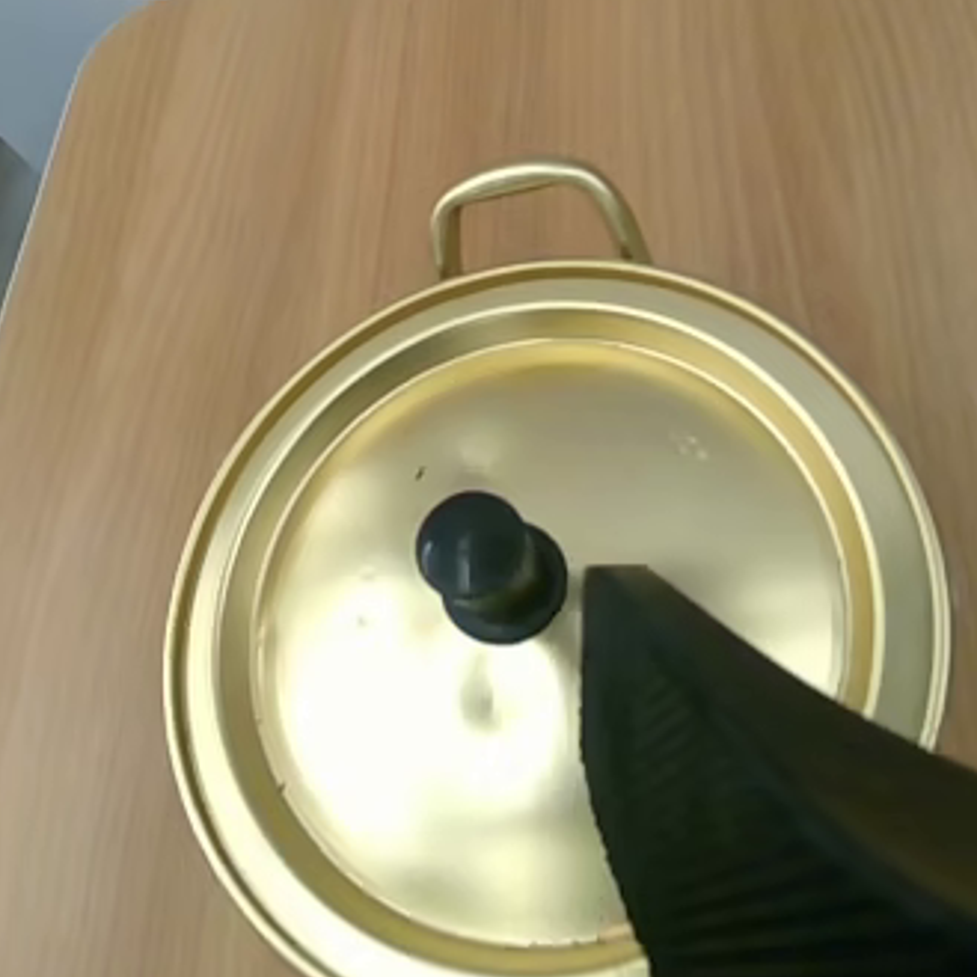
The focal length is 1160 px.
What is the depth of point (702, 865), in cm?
8.4
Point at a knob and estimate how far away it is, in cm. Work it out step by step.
Position in the image: (488, 559)
Edges: (432, 509), (547, 624)
Size in pixels = √((547 - 432)² + (624 - 509)²) = 163 px
Actual size ≈ 3.3 cm
Distance = focal length × actual size / size in pixels = 1160 × 3.3 / 163 = 23.5 cm
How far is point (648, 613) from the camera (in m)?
0.101
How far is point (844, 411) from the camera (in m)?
0.245
